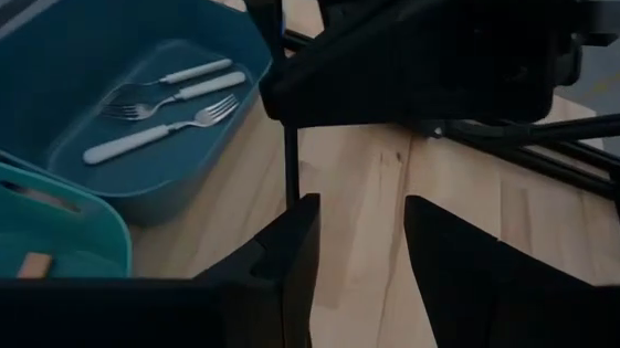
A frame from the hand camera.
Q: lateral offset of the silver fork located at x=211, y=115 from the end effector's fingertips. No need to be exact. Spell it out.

six inches left

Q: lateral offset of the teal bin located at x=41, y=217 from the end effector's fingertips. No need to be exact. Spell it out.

ten inches left

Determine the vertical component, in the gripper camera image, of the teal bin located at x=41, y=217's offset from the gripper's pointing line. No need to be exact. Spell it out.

four inches down

